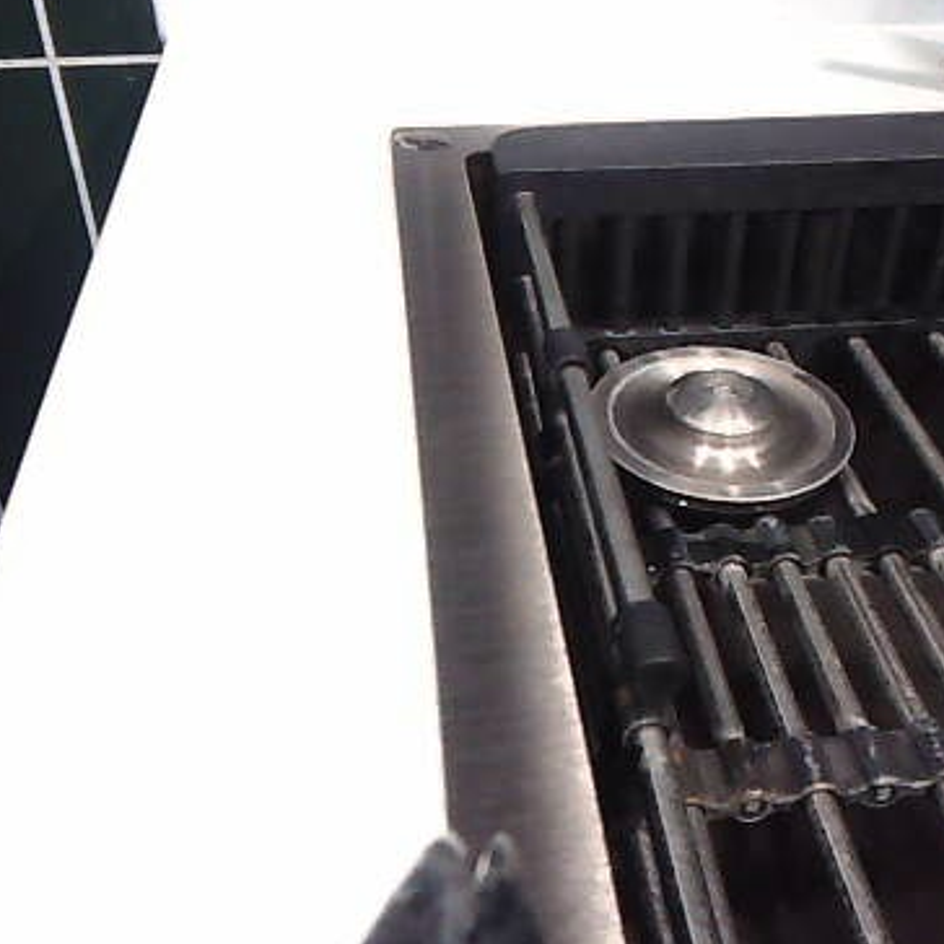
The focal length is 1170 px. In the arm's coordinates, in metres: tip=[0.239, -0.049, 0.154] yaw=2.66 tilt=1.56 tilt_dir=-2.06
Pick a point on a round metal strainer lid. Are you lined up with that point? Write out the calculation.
Round metal strainer lid: pixel (719, 426)
Where the gripper would land if lowered vertically: below the image
Offset right in the image ≈ 0.049 m
Offset up in the image ≈ 0.254 m
Image right, in the arm's axes = (cos(yaw), sin(yaw)) = (cos(2.66), sin(2.66)) = (-0.886, 0.463)
Image up, in the arm's axes = (-sin(yaw), cos(yaw)) = (-0.463, -0.886)
Move = offset right × image right + offset up × image up = 0.049 × (-0.886, 0.463) + 0.254 × (-0.463, -0.886) = (-0.161, -0.202) m
New position = tip + move = (0.239, -0.049) + (-0.161, -0.202) = (0.078, -0.251) m
Distance to move = √((-0.161)² + (-0.202)²) = 0.258 m
Lined up (within 0.02 m)? 0.258 ≥ 0.02, so no
